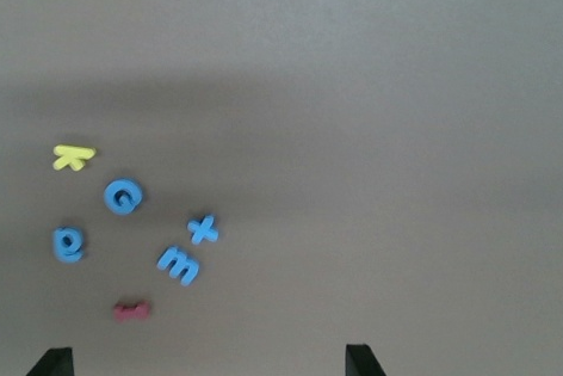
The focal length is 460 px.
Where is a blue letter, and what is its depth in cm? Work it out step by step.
Position in the image: (174, 256)
Opposite edges: (163, 254), (195, 276)
Span in pixels = √((195 − 163)² + (276 − 254)²) = 39 px
Physical span ≈ 3.6 cm
Depth = focal length × physical span ÷ span in pixels = 460 × 3.6 ÷ 39 = 42.5 cm
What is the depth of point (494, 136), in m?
0.407
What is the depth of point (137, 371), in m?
0.483
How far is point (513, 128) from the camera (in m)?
0.405
